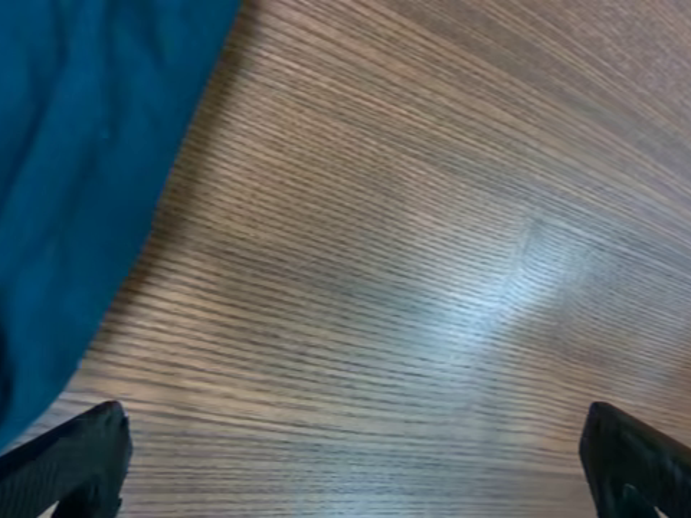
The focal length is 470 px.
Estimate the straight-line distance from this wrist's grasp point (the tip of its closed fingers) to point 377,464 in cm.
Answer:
8.3

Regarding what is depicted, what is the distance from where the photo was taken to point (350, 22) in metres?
0.14

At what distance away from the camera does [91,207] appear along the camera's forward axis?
98 millimetres

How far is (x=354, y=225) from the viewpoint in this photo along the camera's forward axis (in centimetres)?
15.2

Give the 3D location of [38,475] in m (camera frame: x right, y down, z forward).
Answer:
(-0.046, 0.032, 0.070)

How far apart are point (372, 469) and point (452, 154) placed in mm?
116

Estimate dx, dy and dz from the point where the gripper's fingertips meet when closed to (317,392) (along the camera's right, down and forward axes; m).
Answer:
(-0.011, 0.010, 0.058)

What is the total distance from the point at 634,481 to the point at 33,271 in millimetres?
118

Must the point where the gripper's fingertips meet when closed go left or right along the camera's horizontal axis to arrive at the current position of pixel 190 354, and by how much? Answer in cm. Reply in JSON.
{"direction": "left", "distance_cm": 4.6}

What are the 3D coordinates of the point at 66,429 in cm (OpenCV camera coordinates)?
(-4.7, 2.9, 7.9)

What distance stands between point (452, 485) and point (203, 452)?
0.331 ft

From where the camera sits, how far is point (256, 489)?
0.15 metres

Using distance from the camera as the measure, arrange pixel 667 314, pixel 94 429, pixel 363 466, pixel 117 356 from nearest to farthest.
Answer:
pixel 94 429 → pixel 117 356 → pixel 363 466 → pixel 667 314

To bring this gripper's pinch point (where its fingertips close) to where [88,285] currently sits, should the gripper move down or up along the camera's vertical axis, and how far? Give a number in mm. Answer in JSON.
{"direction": "up", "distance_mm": 28}

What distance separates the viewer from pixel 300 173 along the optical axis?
14.2cm

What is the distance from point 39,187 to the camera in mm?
91

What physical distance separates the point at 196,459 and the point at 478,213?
0.410 ft

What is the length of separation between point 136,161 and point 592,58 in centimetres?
17.8

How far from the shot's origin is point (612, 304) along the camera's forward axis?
21.0cm

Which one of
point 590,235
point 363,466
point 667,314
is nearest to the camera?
point 363,466

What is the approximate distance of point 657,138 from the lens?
0.21 meters

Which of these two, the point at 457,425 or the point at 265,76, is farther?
the point at 457,425

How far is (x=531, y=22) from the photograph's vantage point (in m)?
0.17

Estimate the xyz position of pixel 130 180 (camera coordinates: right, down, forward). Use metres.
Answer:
(-0.046, -0.017, 0.101)

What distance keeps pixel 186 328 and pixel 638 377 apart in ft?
0.71

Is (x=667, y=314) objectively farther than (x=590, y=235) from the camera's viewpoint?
Yes
